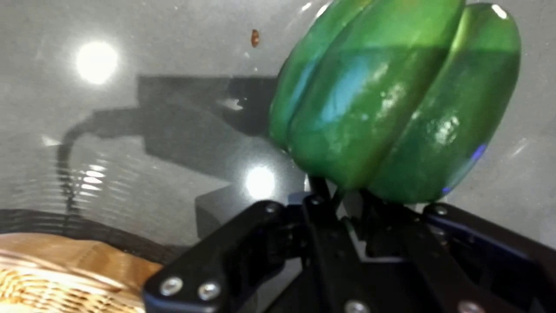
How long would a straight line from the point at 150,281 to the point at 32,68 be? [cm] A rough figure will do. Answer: 14cm.
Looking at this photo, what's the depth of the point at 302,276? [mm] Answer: 91mm.
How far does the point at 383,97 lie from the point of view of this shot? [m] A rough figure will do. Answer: 0.09m.
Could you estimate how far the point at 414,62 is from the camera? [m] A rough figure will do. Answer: 0.09m.
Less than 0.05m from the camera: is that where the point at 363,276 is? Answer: Nope.
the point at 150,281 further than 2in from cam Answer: Yep.
